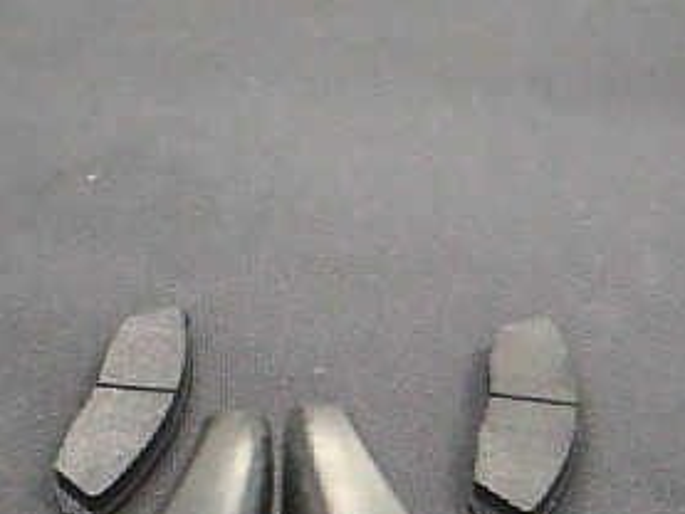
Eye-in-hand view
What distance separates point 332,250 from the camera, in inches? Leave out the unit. 21.8
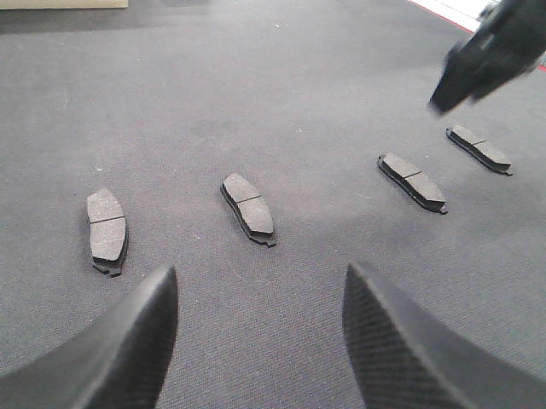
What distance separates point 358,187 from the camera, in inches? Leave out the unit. 20.5
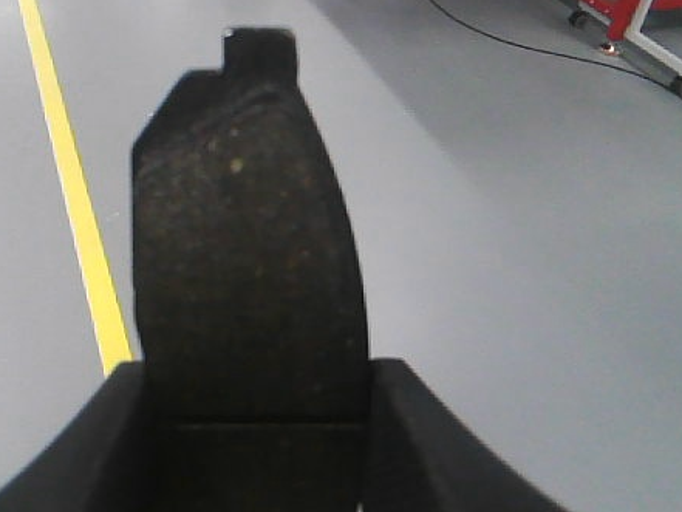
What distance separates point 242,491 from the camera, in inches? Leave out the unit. 4.9
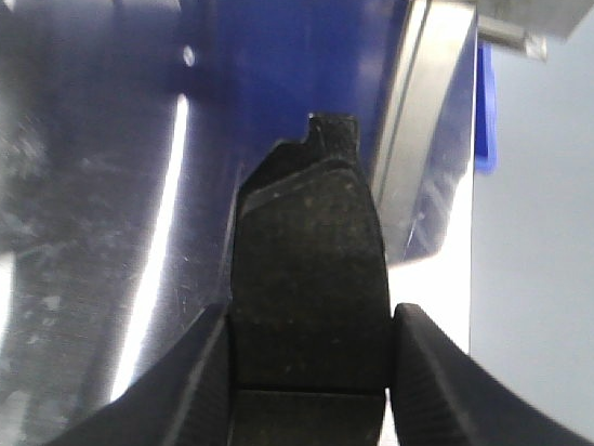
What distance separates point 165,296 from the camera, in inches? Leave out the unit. 14.1
